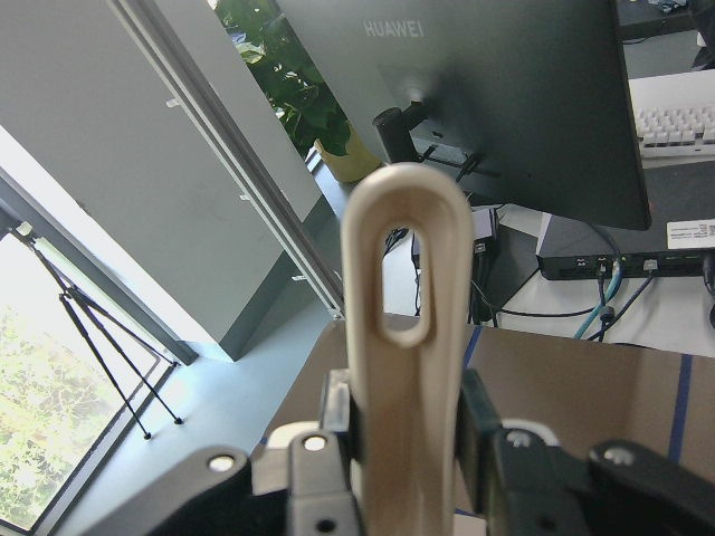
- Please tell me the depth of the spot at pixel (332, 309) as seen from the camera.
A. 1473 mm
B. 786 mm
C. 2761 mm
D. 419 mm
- B
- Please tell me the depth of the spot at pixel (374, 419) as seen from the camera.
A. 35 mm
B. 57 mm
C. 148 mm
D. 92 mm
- C
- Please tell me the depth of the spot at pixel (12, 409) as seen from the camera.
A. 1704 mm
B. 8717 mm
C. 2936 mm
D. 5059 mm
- A
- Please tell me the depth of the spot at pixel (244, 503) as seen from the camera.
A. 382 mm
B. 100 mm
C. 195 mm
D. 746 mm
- B
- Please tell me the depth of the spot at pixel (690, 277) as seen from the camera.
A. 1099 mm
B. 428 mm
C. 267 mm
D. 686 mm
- D
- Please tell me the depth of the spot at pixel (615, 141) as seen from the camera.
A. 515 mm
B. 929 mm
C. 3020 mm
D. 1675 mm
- A
